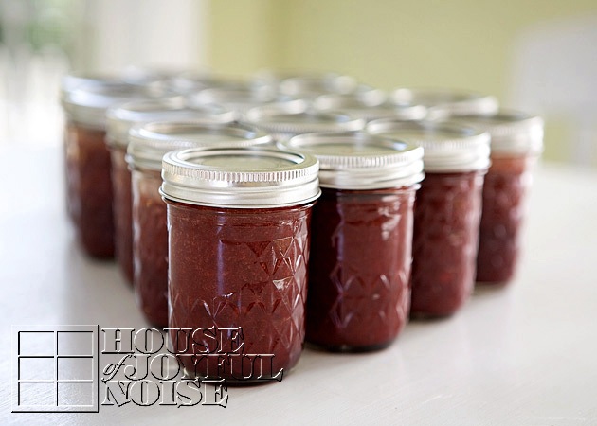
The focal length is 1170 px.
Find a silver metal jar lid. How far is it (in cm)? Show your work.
Pixel: (240, 177)
Endpoints: (162, 175), (317, 179)
Apparent size = √((317 − 162)² + (179 − 175)²) = 155 px
True size ≈ 7.0 cm
Distance from the camera = focal length × true size ÷ apparent size = 1170 × 7.0 ÷ 155 = 52.8 cm
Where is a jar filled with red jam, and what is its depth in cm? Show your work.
Pixel: (239, 256)
Endpoints: (235, 381), (241, 150)
Apparent size = √((241 − 235)² + (381 − 150)²) = 231 px
True size ≈ 10.5 cm
Distance from the camera = focal length × true size ÷ apparent size = 1170 × 10.5 ÷ 231 = 53.2 cm
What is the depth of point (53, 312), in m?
0.631
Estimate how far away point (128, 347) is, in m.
0.580
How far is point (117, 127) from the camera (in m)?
0.660
